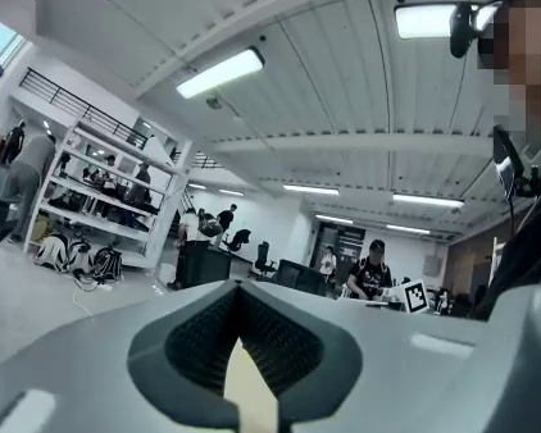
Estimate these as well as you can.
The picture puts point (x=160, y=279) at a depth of 3.0 metres.
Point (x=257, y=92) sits 2.1 metres from the camera.
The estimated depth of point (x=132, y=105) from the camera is 2.4 metres.
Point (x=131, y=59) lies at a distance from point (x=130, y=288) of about 3.2 metres.
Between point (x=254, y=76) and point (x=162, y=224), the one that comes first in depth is point (x=254, y=76).
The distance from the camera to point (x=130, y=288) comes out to 2.2 metres.
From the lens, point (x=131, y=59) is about 1.6 metres away.
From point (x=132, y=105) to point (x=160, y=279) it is 3.1 metres.
